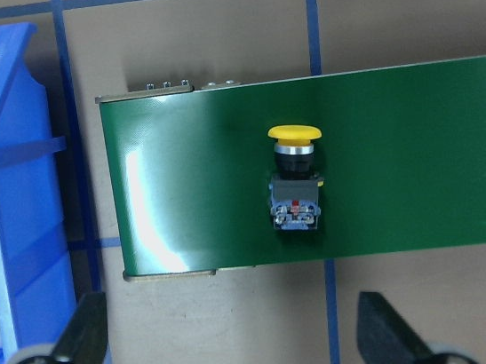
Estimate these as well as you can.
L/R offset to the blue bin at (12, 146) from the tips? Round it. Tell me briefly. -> Maybe 0.16 metres left.
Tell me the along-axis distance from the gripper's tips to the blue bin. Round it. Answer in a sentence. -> The blue bin is 0.16 metres ahead.
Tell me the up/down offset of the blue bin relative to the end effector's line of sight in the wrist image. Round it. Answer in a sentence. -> Jog 0.04 metres up.
